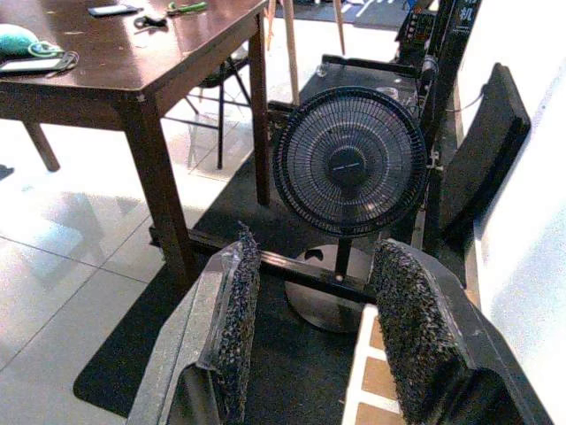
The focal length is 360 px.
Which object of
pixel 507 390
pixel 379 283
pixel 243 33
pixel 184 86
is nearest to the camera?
pixel 507 390

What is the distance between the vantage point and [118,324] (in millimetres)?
949

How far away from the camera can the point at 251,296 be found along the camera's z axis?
0.286ft

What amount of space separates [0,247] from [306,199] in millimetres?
1050

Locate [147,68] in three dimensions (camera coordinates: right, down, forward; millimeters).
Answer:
(-212, -214, 556)

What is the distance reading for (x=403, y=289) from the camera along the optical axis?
0.09 m

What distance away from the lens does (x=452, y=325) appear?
2.78 inches

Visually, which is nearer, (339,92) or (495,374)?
(495,374)

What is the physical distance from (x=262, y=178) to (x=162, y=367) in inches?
44.92

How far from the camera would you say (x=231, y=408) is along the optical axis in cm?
7.2

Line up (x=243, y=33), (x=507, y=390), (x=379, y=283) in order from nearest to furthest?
(x=507, y=390) < (x=379, y=283) < (x=243, y=33)

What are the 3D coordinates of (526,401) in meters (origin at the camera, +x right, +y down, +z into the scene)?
(0.041, 0.033, 0.061)

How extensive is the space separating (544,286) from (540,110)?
0.42 m

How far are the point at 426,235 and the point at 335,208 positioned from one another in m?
0.39

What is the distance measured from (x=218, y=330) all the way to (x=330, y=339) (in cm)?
89.8

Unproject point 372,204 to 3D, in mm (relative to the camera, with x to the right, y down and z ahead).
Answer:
(186, -4, 760)

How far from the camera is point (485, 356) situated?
6.5 centimetres

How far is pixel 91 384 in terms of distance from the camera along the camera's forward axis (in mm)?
836

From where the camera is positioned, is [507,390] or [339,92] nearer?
[507,390]

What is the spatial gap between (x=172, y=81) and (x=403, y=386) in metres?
0.59

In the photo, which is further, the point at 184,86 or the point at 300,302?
the point at 300,302

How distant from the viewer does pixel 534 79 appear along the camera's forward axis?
0.90 m

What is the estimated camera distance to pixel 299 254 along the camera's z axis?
1095 mm
